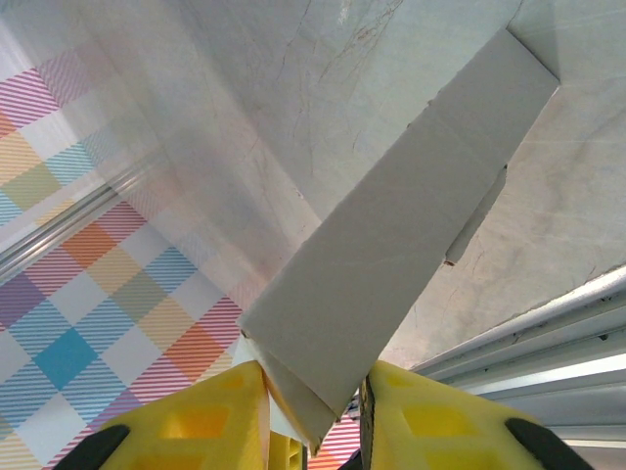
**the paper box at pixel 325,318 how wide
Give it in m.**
0.028 m.

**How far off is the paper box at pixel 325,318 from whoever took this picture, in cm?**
8.3 cm.

